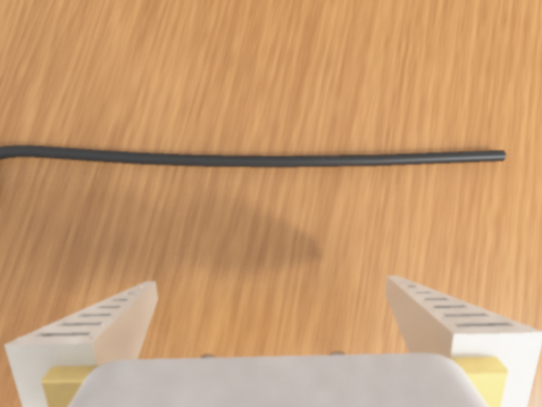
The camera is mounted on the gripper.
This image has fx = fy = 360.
Would you say pixel (202, 287) sits under 70 mm away from the camera? Reply YES or NO.
=> NO.
In this picture, how far from the camera is pixel (51, 192)? Use mm.
=> 176 mm.
What's the camera depth reading for pixel (218, 89)? Use mm.
=> 191 mm.
How far do you reckon pixel (69, 110) is from pixel (324, 93)? Use mm.
=> 135 mm.
What distance is pixel (206, 181) from the camera at? Use mm.
=> 182 mm.
How far is pixel (202, 287) to pixel (206, 181)? Use mm.
=> 53 mm.
What is the distance between pixel (80, 188) and pixel (51, 192), measured point to point? Use mm.
=> 14 mm.
How far back from the lens is pixel (69, 110)? Use mm.
=> 183 mm.
